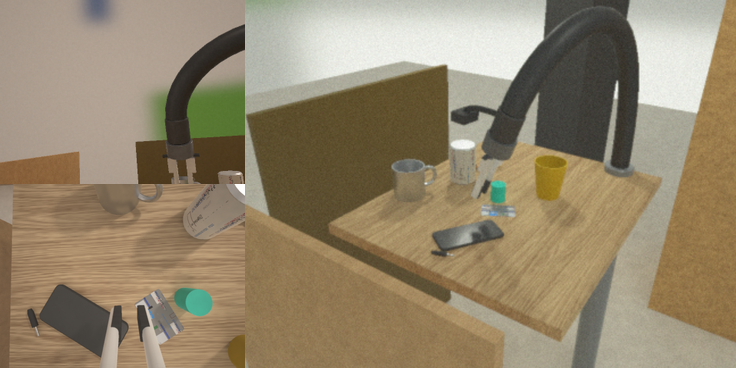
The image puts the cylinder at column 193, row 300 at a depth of 185 mm.
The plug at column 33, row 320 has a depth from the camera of 232 mm.
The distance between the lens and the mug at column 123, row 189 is 175 mm.
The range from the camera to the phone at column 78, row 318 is 230 mm.
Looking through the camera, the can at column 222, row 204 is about 143 mm away.
